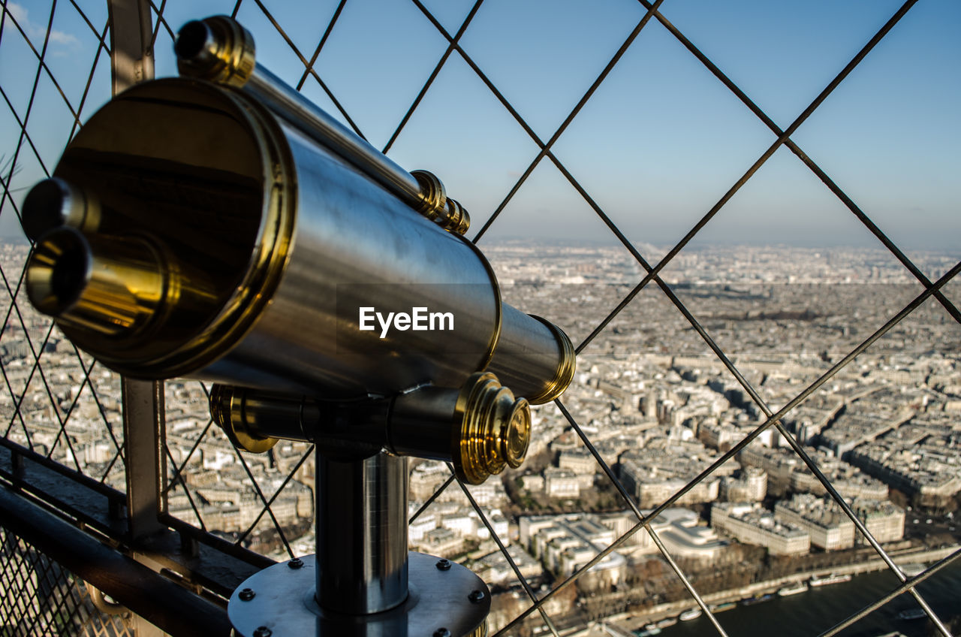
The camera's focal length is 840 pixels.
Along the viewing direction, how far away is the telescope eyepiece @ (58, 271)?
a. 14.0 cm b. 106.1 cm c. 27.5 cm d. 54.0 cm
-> d
